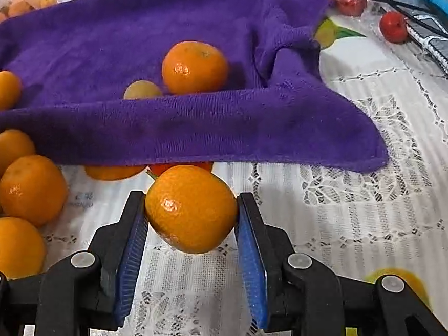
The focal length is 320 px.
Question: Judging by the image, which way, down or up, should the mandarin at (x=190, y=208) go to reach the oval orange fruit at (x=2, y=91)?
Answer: up

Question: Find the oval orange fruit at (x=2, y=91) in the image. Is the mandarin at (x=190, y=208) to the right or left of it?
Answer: right

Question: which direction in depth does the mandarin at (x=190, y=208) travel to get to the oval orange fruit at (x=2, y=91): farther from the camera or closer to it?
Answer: farther

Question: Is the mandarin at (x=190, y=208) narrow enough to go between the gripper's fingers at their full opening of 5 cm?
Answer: yes

